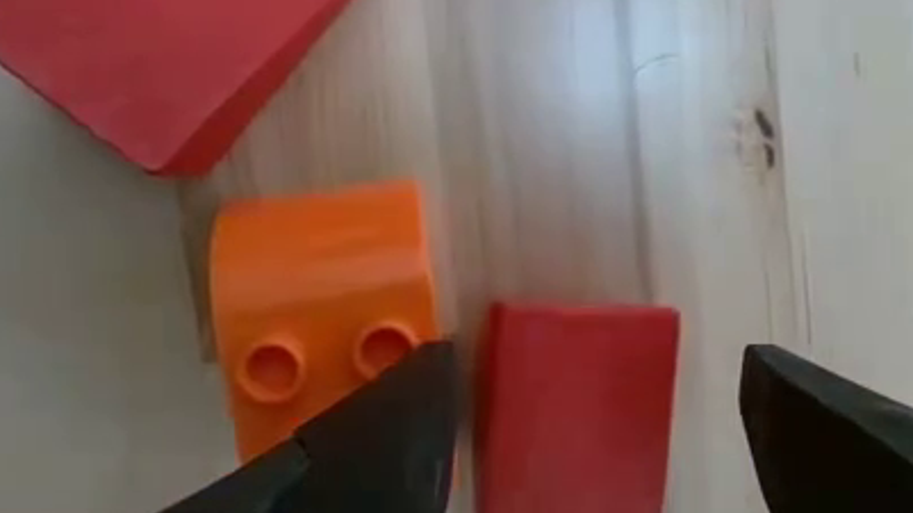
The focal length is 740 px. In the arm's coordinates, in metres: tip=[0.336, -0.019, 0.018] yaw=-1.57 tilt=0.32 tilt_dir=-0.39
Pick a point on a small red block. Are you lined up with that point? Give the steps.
Small red block: pixel (579, 420)
Where the gripper would land: (609, 374)
Offset right in the picture ≈ -0.005 m
Offset up in the picture ≈ -0.007 m
Picture right, in the arm's axes = (cos(yaw), sin(yaw)) = (cos(-1.57), sin(-1.57)) = (0.001, -1.000)
Picture up, in the arm's axes = (-sin(yaw), cos(yaw)) = (1.000, 0.001)
Move = offset right × picture right + offset up × picture up = -0.005 × (0.001, -1.000) + (-0.007) × (1.000, 0.001) = (-0.007, 0.005) m
Goal = tip + move = (0.336, -0.019) + (-0.007, 0.005) = (0.329, -0.014) m
Distance to move = √((-0.007)² + 0.005²) = 0.009 m
Lined up (within 0.02 m)? 0.009 < 0.02, so yes
